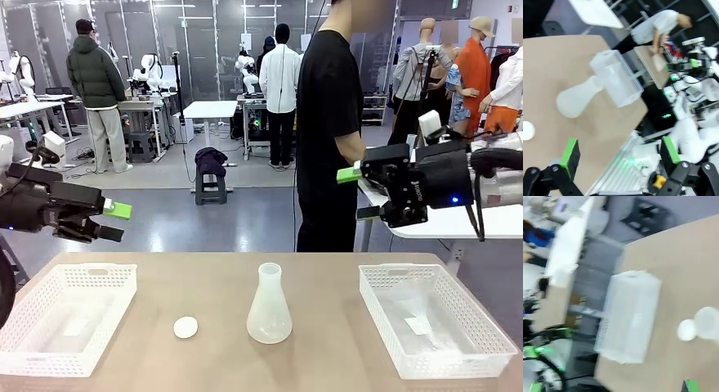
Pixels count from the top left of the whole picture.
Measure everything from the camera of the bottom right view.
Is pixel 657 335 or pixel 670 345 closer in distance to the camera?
pixel 670 345

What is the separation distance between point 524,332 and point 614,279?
0.42 m

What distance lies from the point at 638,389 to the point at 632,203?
2.01m

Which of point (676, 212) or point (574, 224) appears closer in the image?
point (574, 224)

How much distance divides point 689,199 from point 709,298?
77.91 inches

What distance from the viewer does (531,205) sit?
14.026 ft

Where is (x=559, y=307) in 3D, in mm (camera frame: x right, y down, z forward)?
(-452, 97, 1748)

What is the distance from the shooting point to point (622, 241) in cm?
322.7

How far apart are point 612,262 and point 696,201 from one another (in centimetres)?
151.8

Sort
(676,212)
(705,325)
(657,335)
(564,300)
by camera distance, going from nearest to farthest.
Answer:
1. (705,325)
2. (657,335)
3. (564,300)
4. (676,212)

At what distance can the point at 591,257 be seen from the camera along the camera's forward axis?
405.3cm

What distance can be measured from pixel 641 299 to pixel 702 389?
313mm

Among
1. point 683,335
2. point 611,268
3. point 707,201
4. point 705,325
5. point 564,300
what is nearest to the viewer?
point 705,325

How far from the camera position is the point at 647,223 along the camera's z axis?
94.70 inches

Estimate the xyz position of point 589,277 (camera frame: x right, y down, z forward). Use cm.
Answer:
(-50.0, -27.0, 389.3)

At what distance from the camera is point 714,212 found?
1.87m

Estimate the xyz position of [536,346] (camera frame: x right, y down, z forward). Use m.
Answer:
(-0.201, 0.123, 0.541)

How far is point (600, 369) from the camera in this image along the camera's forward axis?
36.65 inches

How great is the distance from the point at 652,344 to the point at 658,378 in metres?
0.11

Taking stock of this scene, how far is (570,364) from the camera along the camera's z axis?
1.74 m

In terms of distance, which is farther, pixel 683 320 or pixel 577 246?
pixel 577 246

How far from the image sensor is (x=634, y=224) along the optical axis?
8.233 ft

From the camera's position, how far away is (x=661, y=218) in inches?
97.18
